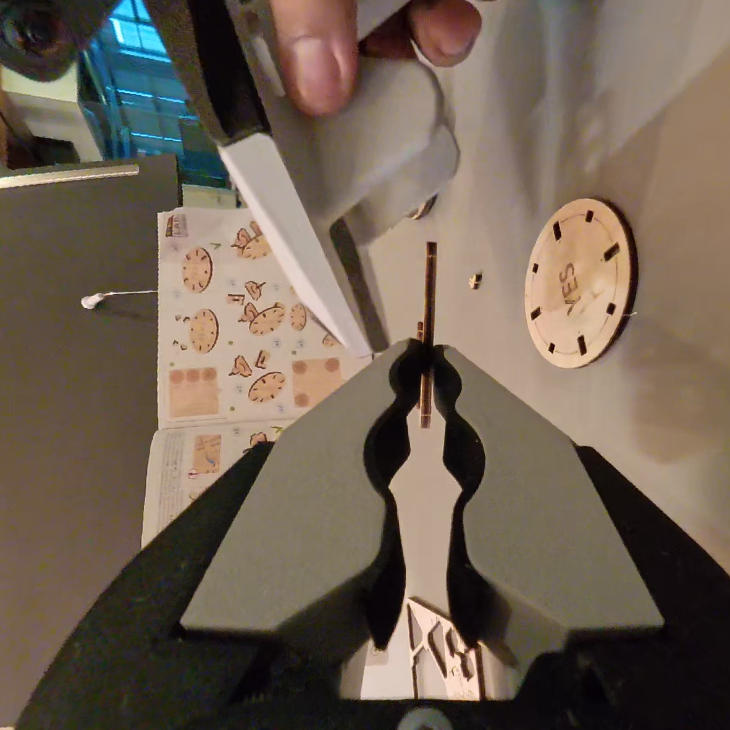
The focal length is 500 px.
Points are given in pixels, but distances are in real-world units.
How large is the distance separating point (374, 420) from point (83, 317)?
43.6 centimetres

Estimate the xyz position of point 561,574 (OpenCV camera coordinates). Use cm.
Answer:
(2.9, 3.0, 6.6)

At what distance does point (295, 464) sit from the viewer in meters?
0.09

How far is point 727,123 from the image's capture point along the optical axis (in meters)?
0.10

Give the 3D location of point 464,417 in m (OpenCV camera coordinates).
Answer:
(0.022, 0.011, 0.101)

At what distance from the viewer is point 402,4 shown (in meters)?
0.15

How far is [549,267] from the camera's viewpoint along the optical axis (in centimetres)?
16.7

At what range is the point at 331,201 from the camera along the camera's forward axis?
0.478 feet

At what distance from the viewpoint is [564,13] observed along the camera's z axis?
0.17m

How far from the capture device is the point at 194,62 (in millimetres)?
131

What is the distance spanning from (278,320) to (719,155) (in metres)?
0.34

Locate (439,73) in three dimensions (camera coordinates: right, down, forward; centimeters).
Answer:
(4.3, -15.0, 26.8)

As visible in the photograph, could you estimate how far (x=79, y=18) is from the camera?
19.9 cm

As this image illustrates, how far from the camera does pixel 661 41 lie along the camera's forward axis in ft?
0.41
